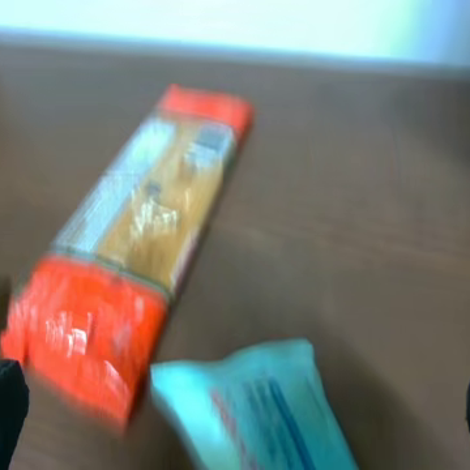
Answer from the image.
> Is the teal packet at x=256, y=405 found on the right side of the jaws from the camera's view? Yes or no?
yes
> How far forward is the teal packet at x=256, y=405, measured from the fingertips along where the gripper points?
about 0.06 metres
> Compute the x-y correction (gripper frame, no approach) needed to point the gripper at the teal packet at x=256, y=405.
0.01 metres to the right, 0.07 metres down
